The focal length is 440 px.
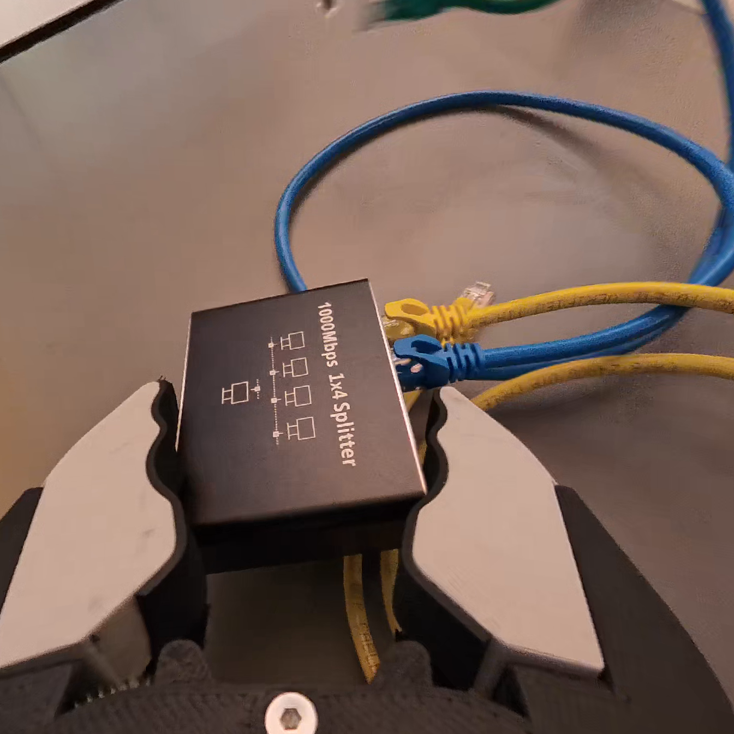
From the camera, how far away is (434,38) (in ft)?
0.929

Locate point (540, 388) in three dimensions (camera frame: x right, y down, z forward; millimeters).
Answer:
(62, 10, 174)

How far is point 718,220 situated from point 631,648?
0.196 metres

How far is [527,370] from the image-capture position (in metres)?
0.157

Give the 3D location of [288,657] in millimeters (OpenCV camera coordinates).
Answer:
(-25, 92, 125)

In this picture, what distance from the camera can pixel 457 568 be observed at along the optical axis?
0.233 feet

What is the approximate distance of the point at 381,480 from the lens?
4.06 inches

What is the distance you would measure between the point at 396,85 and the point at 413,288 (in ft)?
0.447

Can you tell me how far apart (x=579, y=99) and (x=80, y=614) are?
0.967ft

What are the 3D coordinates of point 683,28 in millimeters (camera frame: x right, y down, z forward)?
(159, -171, 278)

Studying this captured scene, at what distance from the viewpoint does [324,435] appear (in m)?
0.111

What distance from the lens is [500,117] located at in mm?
248

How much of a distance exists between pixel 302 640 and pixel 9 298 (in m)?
0.204

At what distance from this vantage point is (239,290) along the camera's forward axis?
19.6 centimetres

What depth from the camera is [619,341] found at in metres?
0.158

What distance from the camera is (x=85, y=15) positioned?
0.313 m
